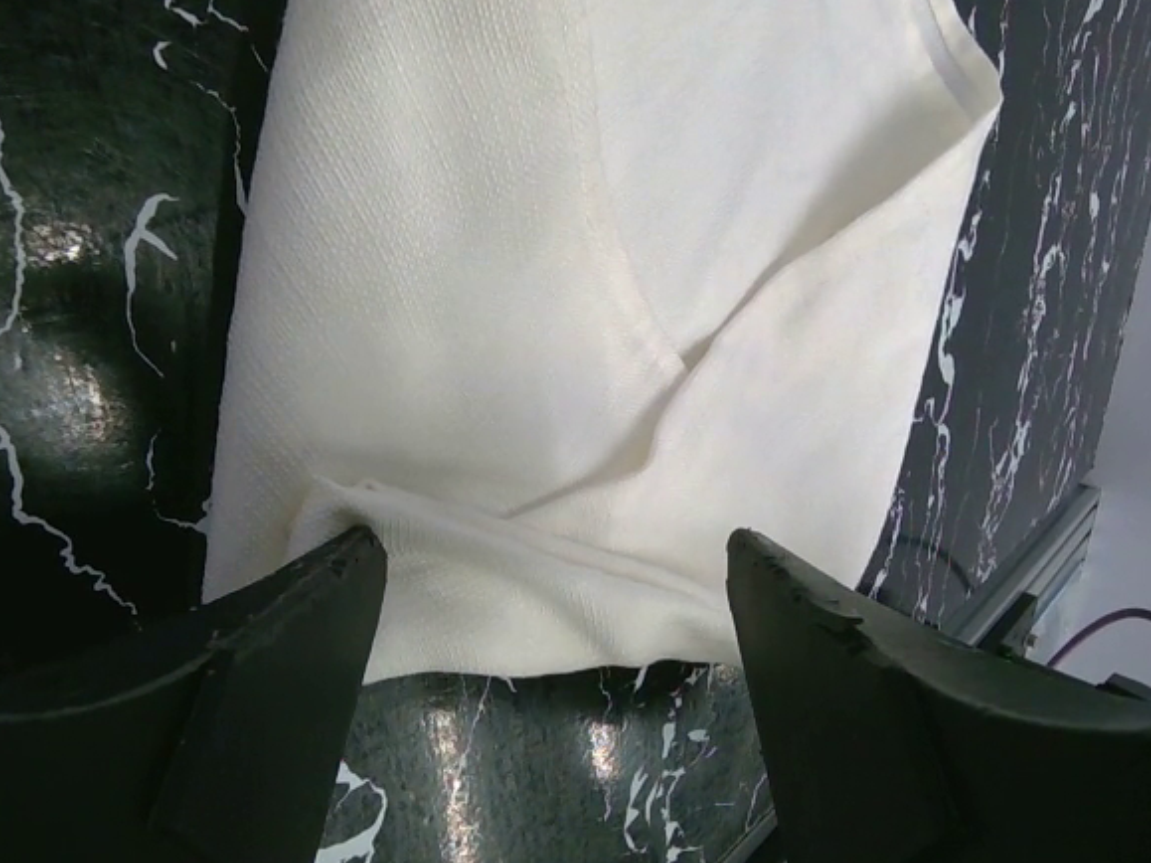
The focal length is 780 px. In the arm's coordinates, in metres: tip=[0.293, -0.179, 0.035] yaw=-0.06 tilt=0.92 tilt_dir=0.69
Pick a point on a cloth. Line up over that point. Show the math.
Cloth: at (601, 229)
Where the gripper would land: (472, 514)
Gap right in the picture ≈ 0.039 m
Gap up in the picture ≈ 0.058 m
Picture right, in the arm's axes = (cos(yaw), sin(yaw)) = (cos(-0.06), sin(-0.06)) = (0.998, -0.060)
Picture up, in the arm's axes = (-sin(yaw), cos(yaw)) = (0.060, 0.998)
Move = gap right × picture right + gap up × picture up = 0.039 × (0.998, -0.060) + 0.058 × (0.060, 0.998) = (0.042, 0.056) m
New position = tip + move = (0.293, -0.179) + (0.042, 0.056) = (0.335, -0.123) m
Length of the move = √(0.042² + 0.056²) = 0.070 m
Lined up already (within 0.02 m)? 0.070 ≥ 0.02, so no
